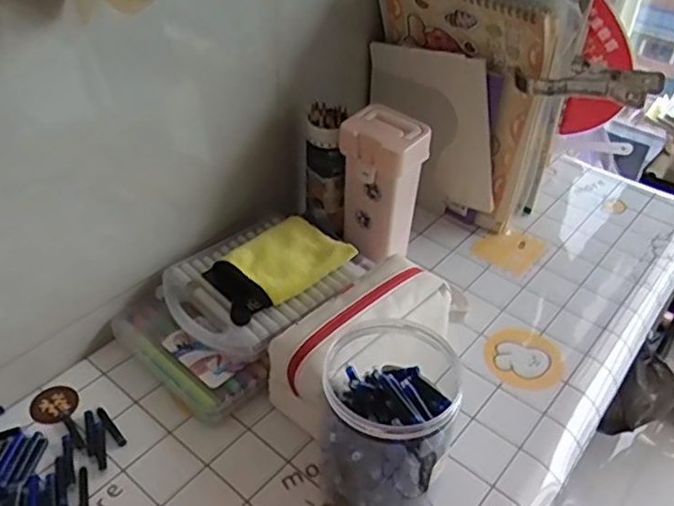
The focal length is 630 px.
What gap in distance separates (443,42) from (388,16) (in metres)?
0.07

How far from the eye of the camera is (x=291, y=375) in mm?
544

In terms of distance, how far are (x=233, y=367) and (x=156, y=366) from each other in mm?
76

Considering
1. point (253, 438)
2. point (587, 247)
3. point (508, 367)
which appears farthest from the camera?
point (587, 247)

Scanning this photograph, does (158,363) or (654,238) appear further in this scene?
(654,238)

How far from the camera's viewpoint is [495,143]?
2.453 feet

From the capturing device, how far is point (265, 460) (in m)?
0.55

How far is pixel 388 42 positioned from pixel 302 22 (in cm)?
15.1

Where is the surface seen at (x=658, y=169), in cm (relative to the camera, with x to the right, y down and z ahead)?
(68.7, -17.8, 132.9)

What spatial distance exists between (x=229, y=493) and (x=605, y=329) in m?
0.44

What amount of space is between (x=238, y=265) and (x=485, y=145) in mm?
332

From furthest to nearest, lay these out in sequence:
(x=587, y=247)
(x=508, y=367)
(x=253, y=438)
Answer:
(x=587, y=247)
(x=508, y=367)
(x=253, y=438)

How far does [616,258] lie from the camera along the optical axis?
2.584 ft

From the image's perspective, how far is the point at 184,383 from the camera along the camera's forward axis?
0.58 metres

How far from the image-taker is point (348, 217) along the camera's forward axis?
2.405 ft

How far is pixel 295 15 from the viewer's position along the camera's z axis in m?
0.64

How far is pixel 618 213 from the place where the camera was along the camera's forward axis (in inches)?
34.37

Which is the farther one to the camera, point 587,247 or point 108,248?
point 587,247

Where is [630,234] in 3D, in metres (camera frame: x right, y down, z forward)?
(0.390, -0.025, 0.829)

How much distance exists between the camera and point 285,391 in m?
0.56

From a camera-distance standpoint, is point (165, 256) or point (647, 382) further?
point (647, 382)

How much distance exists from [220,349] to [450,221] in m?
0.38

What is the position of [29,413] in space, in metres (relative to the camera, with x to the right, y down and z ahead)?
(-0.276, 0.144, 0.573)
